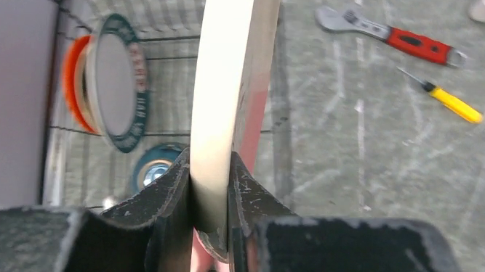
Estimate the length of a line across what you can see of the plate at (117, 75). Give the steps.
Actual span: about 19.4 cm
Edge pixels: (113, 13), (120, 150)
Apparent span = sqrt((120 - 113)^2 + (150 - 13)^2) = 137 px
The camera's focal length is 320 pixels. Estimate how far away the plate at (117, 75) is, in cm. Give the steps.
Depth = focal length * actual span / apparent span = 320 * 19.4 / 137 = 45.3 cm
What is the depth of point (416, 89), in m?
0.519
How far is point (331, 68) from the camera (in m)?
0.538
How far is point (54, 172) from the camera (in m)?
0.550
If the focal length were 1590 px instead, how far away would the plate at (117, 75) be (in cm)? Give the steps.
Depth = focal length * actual span / apparent span = 1590 * 19.4 / 137 = 225.2 cm
